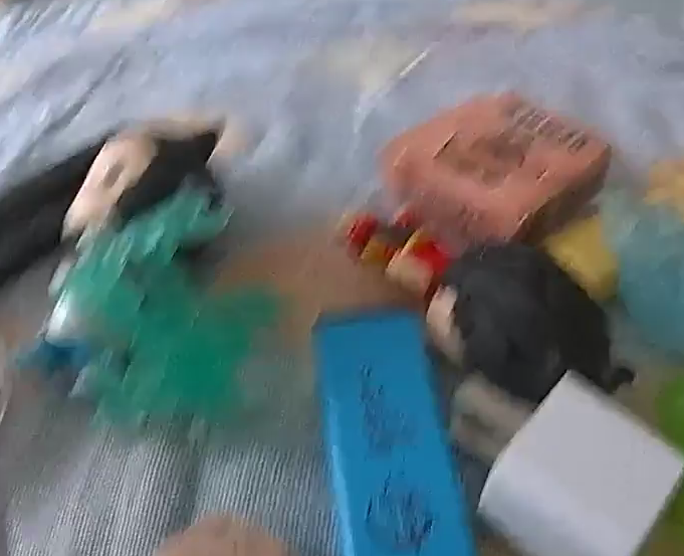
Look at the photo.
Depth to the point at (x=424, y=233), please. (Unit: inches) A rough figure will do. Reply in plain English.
The picture puts the point at (x=424, y=233) at a depth of 6 inches.

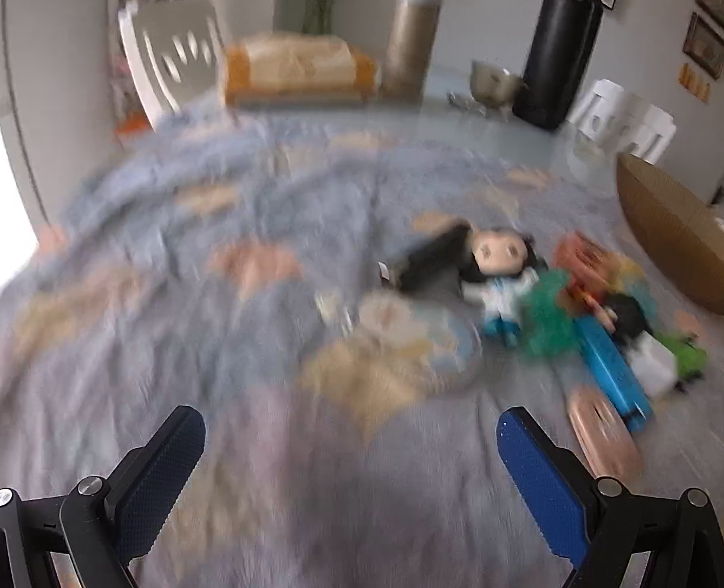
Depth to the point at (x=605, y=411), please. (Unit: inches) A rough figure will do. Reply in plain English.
The picture puts the point at (x=605, y=411) at a depth of 6 inches.

